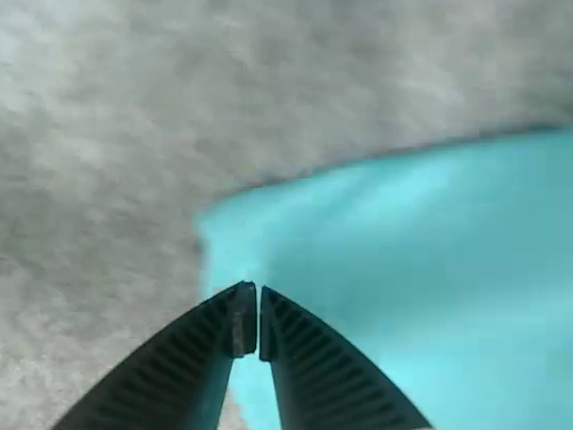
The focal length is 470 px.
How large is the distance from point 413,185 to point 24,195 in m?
0.119

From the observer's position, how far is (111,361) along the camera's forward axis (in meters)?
0.185

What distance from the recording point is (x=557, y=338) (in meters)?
0.156

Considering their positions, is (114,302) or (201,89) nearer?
(201,89)

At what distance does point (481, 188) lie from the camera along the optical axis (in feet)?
0.428

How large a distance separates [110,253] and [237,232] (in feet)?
0.155

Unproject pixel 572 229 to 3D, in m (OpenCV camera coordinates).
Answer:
(0.084, 0.004, 0.137)

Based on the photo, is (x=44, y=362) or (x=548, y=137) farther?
(x=44, y=362)

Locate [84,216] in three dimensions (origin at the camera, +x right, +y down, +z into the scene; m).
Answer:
(-0.065, 0.001, 0.152)

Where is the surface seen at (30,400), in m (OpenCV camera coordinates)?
(-0.108, 0.078, 0.199)

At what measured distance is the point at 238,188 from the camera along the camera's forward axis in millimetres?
144

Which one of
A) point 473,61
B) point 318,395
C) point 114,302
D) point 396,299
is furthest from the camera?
point 114,302

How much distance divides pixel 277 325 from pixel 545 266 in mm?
85

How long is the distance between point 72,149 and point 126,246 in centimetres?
3.6

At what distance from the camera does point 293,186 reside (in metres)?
0.138

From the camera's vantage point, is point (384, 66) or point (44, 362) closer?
point (384, 66)

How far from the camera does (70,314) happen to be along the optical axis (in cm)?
17.3

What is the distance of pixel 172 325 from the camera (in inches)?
4.37

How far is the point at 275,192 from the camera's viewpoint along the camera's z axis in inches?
5.51

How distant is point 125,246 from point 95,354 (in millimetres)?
55

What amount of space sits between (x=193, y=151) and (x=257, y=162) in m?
0.019

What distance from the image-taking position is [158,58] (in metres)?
0.125

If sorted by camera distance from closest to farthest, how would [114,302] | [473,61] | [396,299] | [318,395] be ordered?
1. [318,395]
2. [473,61]
3. [396,299]
4. [114,302]
